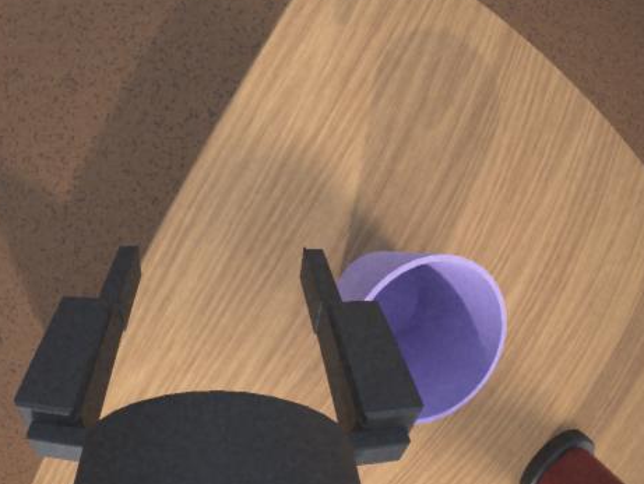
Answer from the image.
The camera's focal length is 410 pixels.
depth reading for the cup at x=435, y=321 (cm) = 26.3
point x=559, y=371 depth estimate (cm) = 33.0
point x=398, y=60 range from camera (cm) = 26.4
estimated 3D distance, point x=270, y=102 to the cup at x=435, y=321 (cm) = 17.5
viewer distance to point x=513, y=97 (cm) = 28.4
